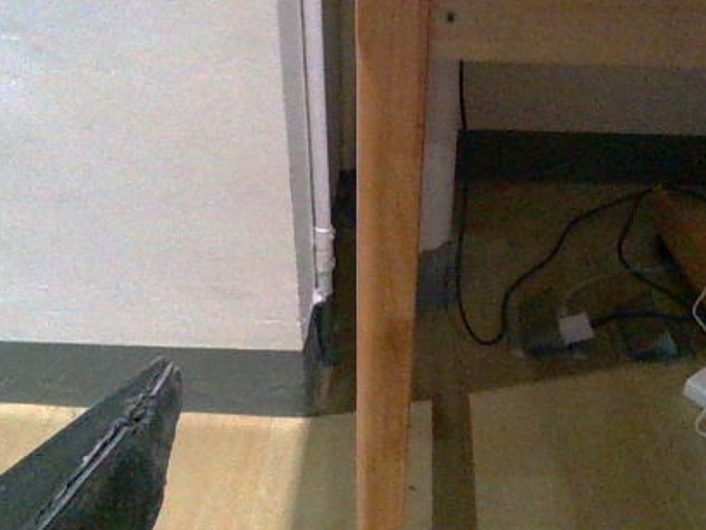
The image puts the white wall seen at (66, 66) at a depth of 0.676 meters.
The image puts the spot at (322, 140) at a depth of 0.768 meters.
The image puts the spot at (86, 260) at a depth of 0.798 meters.
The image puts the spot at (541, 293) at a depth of 1.193 meters.
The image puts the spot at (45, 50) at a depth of 0.668 meters.
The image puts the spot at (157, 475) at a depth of 0.096 meters.
